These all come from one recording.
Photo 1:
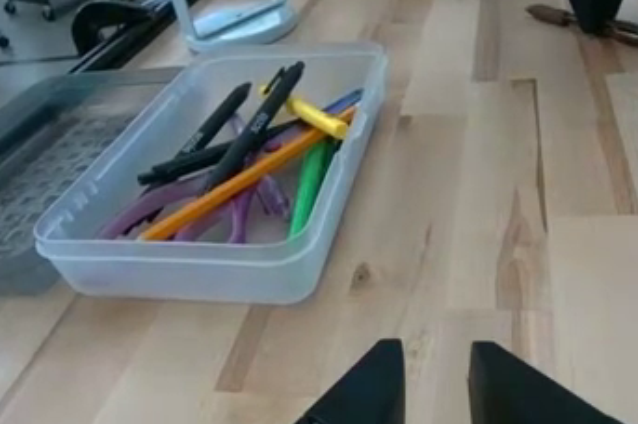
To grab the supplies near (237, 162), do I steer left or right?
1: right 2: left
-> 2
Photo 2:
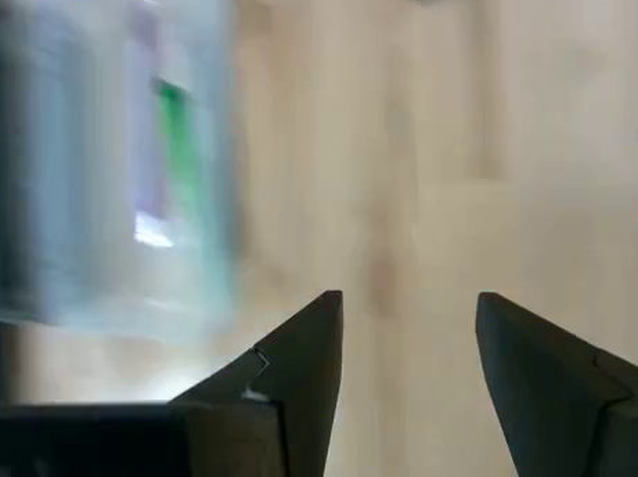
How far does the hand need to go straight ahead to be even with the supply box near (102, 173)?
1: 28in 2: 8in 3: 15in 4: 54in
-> 2
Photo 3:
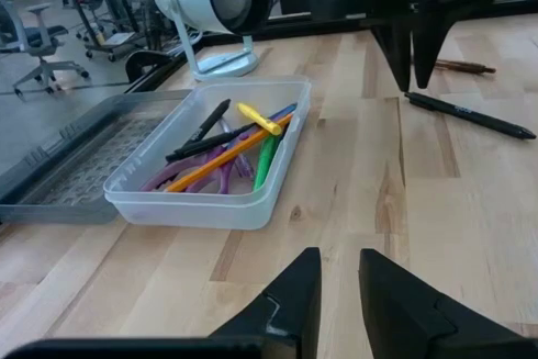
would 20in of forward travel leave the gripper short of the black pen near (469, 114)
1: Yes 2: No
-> 2
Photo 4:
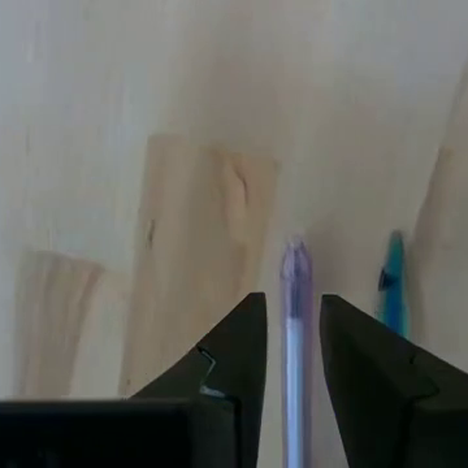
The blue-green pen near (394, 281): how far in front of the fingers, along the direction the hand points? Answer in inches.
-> 1in
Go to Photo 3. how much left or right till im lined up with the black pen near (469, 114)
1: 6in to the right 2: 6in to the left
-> 1
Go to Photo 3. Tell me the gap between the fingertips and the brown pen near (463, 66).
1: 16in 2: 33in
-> 1
